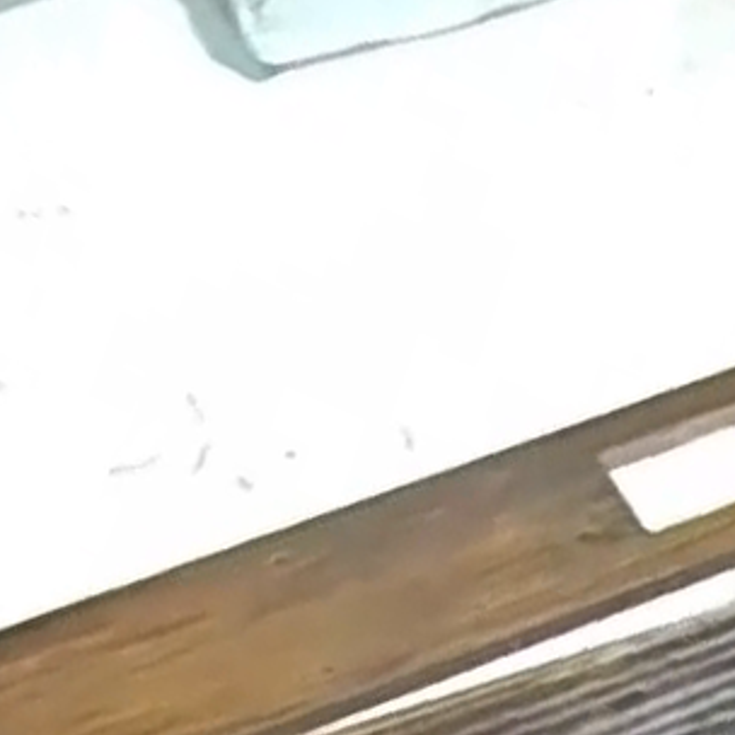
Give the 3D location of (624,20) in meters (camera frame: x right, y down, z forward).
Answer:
(0.132, -0.175, 0.892)

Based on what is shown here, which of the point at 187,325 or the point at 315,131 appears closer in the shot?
the point at 187,325

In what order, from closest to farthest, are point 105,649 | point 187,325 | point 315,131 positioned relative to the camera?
point 105,649 < point 187,325 < point 315,131

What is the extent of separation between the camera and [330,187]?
0.818m

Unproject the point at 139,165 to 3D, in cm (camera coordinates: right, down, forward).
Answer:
(-11.0, -9.6, 86.0)

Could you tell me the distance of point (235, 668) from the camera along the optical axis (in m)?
0.589

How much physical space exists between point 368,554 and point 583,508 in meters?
0.081

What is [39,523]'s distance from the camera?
26.75 inches

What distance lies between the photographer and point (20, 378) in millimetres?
749

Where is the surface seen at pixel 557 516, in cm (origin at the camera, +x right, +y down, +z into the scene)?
(7.0, 5.5, 62.9)

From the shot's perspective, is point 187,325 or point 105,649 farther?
point 187,325

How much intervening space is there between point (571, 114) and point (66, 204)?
245 millimetres

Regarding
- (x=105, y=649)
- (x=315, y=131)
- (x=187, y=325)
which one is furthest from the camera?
(x=315, y=131)

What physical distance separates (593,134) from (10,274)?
0.912 ft

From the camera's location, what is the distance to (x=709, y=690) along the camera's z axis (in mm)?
340

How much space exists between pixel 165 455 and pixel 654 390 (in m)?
0.199

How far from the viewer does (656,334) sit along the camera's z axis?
70.6 centimetres

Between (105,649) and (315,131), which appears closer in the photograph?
(105,649)

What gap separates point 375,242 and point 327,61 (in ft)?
0.519

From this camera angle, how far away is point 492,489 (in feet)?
2.117

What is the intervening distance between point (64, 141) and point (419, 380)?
269 millimetres

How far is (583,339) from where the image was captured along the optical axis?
709 mm

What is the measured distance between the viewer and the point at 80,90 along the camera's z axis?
910mm
